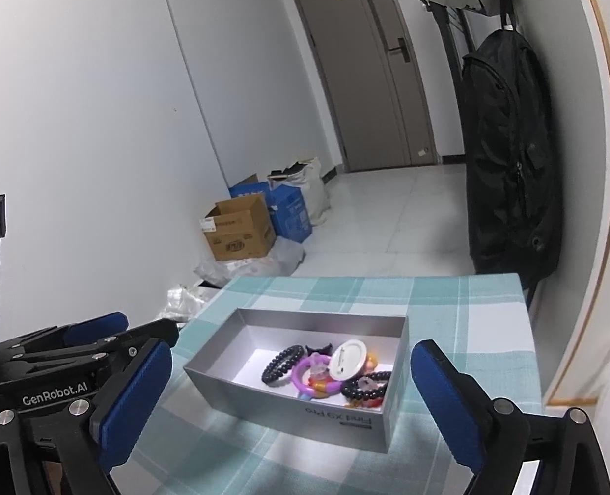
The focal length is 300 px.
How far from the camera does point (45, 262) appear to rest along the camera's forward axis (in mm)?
725

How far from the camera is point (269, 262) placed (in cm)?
125.2

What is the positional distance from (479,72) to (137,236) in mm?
1181

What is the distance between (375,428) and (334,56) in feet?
8.743

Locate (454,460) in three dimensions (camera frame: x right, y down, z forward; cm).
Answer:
(11.1, 15.4, 16.0)

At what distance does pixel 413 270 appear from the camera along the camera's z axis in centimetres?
113.6

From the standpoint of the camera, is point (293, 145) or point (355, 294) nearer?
point (355, 294)

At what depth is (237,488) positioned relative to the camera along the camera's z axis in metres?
0.181

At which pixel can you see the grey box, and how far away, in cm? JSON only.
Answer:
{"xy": [284, 404], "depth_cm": 19.7}

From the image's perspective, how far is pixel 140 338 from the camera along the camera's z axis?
0.473ft

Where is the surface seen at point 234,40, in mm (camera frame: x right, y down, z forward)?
(-418, -1271, 1500)

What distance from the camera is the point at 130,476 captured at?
0.627ft

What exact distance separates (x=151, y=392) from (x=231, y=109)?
168.3cm

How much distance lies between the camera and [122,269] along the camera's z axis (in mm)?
994

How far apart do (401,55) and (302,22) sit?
88.7 centimetres

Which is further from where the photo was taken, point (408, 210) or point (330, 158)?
point (330, 158)

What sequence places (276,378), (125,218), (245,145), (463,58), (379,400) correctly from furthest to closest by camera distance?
1. (245,145)
2. (125,218)
3. (463,58)
4. (276,378)
5. (379,400)

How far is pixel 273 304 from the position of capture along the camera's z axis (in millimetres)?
419
